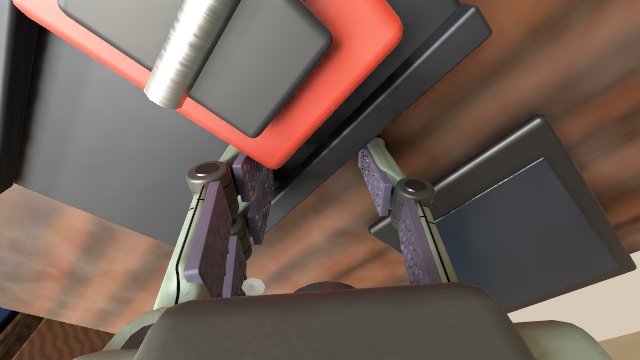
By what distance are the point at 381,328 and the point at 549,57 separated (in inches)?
6.54

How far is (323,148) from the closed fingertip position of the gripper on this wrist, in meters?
0.012

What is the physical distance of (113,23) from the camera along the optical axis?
6.0 cm

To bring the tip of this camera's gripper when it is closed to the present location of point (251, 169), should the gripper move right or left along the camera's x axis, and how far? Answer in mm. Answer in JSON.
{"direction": "left", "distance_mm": 27}

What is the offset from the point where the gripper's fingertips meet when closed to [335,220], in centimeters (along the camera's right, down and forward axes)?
(1.4, 3.7, 6.2)

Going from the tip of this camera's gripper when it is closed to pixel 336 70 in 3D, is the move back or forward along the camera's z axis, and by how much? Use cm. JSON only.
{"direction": "back", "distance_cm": 5.5}

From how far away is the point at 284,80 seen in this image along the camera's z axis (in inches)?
2.72

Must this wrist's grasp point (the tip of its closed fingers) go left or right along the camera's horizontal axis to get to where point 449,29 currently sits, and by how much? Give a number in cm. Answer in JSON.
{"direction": "right", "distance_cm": 5.4}

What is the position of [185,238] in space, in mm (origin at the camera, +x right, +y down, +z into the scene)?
(-34, 15, 64)

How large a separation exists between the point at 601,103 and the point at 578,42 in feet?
0.145

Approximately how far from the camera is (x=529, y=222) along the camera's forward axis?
7.20 inches

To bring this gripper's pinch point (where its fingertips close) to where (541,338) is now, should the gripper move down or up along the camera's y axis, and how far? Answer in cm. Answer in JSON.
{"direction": "down", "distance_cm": 2.9}

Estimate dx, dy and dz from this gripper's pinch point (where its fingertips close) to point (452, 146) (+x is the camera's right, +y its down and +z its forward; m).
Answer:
(0.084, -0.015, 0.022)

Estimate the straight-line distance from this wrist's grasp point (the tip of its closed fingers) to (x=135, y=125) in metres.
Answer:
0.100

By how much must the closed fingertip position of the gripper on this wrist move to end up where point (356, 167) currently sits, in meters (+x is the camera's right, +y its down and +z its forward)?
(0.026, -0.003, 0.031)

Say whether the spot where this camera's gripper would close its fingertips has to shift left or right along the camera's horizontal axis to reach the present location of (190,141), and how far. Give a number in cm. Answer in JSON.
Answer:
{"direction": "left", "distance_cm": 7.1}

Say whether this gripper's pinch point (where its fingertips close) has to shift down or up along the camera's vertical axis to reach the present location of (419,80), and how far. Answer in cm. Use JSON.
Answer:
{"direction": "up", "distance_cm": 3.8}

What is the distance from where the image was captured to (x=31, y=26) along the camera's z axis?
10.2cm

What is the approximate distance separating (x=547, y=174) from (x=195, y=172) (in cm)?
19.7

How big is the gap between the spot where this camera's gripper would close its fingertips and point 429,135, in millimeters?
73
